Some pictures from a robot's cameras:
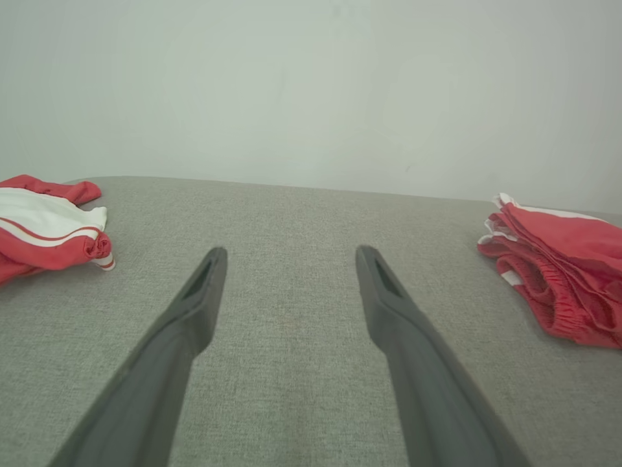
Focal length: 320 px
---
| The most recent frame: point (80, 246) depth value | 23cm. |
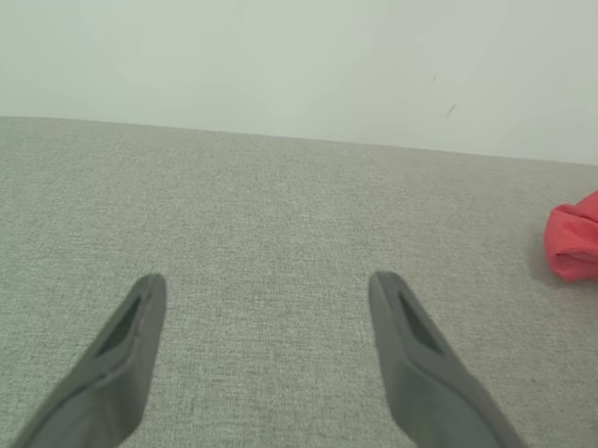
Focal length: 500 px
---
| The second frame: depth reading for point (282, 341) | 24cm. |
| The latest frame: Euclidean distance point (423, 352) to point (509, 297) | 22cm. |
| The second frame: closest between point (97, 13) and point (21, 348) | Point (21, 348). |
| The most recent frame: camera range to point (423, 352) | 9cm. |
